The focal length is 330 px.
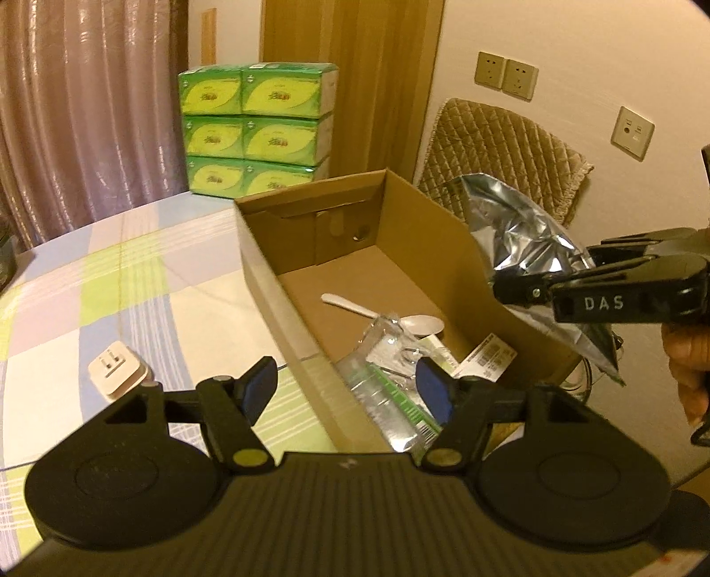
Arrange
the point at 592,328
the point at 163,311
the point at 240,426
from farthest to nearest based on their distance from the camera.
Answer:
the point at 163,311 > the point at 592,328 > the point at 240,426

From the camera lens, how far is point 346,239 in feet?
1.531

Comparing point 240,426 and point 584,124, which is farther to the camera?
point 584,124

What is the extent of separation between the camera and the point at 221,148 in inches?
20.37

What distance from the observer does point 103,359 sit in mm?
277

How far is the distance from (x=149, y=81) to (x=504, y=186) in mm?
1384

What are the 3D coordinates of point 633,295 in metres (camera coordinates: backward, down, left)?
(-0.102, 0.005, -0.121)

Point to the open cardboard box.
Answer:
(266, 275)

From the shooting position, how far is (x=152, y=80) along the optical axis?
957 millimetres

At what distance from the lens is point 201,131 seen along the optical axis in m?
0.502

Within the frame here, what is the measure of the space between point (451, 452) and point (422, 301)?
1.249 ft

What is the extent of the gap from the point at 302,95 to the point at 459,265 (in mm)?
334

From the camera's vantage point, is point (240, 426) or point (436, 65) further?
point (436, 65)

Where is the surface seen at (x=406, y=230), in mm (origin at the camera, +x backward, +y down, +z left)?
(-436, -71, -76)

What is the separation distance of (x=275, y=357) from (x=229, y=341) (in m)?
0.059

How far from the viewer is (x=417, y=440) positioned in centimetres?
23.7

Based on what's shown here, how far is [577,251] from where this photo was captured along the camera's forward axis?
0.543 feet

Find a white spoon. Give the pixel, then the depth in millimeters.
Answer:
[422,325], 383 millimeters

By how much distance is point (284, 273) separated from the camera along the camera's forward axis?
44.6cm
